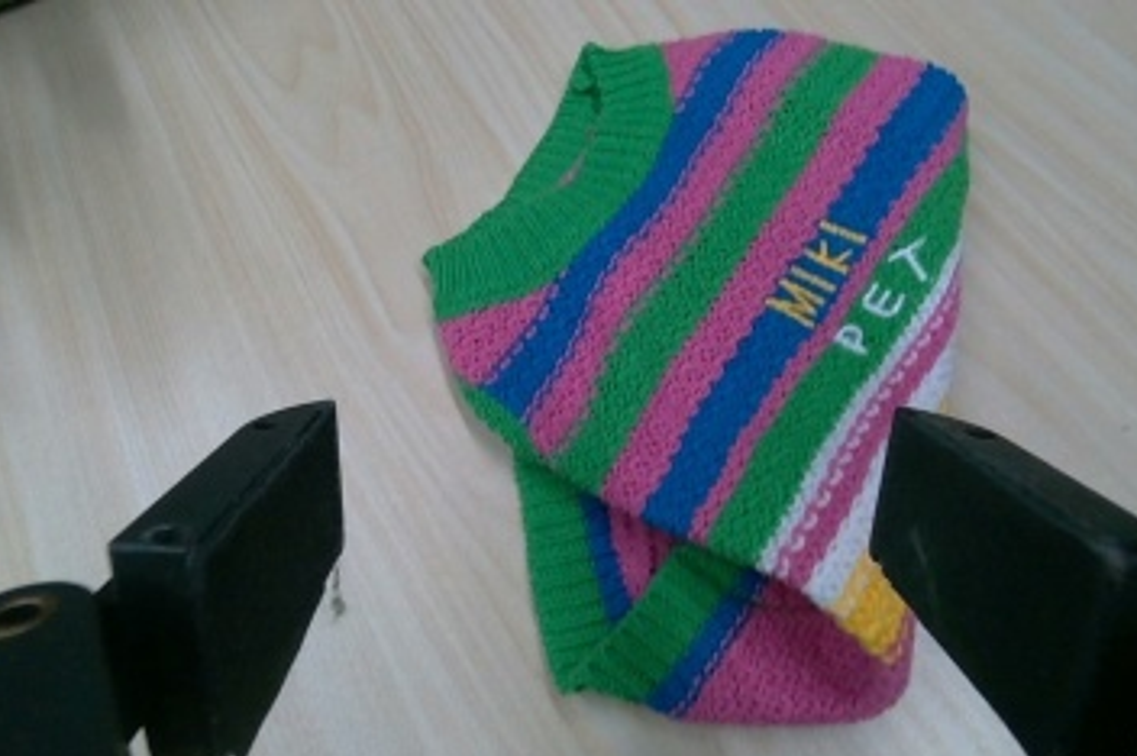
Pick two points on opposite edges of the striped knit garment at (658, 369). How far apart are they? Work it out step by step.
Physical span ≈ 13.2 cm
Endpoints: (446, 353), (942, 391)
Span in the image = √((942 − 446)² + (391 − 353)²) = 497 px
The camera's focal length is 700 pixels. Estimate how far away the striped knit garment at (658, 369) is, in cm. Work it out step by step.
Depth = focal length × physical span / span in the image = 700 × 13.2 / 497 = 18.6 cm
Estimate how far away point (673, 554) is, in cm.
17.8
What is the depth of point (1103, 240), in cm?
20.7
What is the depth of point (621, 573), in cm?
18.3
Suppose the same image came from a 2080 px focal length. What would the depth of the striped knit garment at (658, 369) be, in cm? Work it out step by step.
Depth = focal length × physical span / span in the image = 2080 × 13.2 / 497 = 55.2 cm
